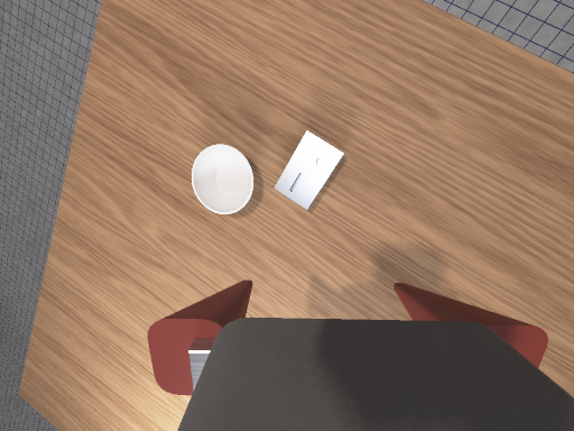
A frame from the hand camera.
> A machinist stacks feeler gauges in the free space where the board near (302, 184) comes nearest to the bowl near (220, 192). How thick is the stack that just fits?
0.9 inches.
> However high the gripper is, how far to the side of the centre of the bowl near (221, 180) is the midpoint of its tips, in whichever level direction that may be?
5.8 inches.
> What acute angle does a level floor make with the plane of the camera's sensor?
18°.
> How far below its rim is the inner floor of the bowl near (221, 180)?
1.0 inches.
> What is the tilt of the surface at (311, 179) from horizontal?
0°.
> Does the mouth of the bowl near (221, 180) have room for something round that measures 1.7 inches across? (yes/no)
Yes.
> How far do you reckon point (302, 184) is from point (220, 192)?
4.6 inches.
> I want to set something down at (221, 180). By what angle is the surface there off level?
2°.
